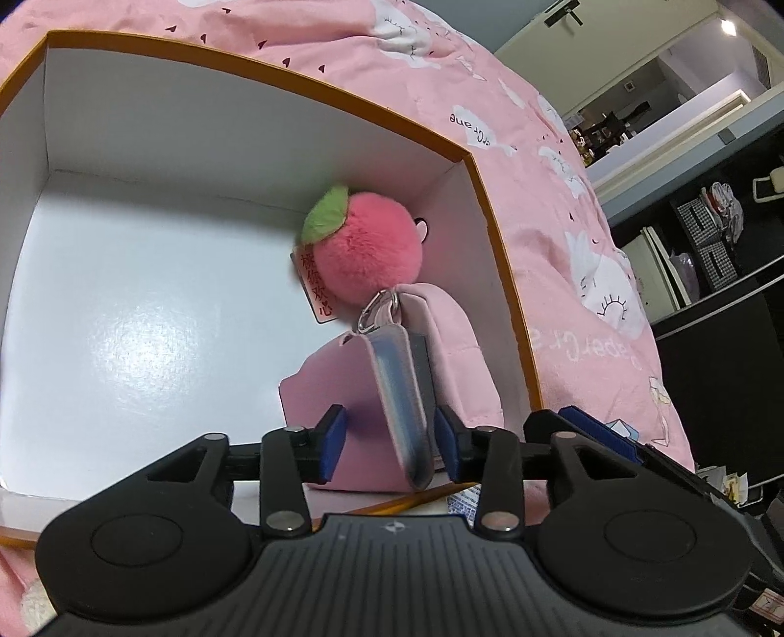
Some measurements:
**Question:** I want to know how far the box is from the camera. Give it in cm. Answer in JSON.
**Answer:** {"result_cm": 20.0}

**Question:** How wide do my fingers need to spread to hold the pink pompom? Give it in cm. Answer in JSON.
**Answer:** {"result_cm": 7.7}

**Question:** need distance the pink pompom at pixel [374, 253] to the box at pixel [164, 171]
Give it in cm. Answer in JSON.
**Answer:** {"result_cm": 16.1}

